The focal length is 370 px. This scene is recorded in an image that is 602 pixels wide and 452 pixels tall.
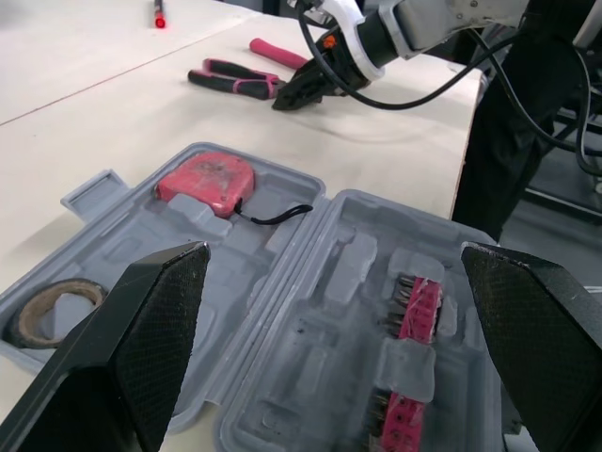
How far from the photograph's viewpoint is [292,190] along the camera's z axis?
0.966 ft

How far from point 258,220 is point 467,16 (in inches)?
9.56

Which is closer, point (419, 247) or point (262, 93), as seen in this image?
point (419, 247)

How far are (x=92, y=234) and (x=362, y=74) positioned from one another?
0.282 metres

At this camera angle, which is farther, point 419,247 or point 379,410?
point 419,247

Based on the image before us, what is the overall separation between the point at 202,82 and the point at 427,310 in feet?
1.138

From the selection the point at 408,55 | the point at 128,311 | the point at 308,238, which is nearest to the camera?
the point at 128,311

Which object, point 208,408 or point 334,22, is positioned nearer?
point 208,408

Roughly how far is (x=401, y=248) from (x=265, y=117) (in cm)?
22.0

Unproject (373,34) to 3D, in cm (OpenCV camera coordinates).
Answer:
(6.8, -17.9, 34.1)

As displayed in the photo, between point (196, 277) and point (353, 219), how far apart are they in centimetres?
19.7

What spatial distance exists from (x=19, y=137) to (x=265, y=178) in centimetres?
22.0

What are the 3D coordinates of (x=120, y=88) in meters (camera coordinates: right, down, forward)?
(-0.198, -0.154, 0.406)

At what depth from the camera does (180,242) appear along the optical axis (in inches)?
9.55

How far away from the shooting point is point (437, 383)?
0.197m

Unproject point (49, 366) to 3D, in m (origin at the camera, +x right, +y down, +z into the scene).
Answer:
(-0.038, 0.021, 0.056)

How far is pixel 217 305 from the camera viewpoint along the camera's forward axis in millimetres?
212

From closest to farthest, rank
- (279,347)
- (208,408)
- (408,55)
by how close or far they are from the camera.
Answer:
(208,408)
(279,347)
(408,55)

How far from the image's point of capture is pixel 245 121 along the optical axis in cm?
38.3

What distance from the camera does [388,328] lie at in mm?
218

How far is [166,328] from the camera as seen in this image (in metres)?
0.073

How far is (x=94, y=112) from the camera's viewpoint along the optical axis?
0.363 metres

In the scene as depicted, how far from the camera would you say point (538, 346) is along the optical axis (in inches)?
2.76
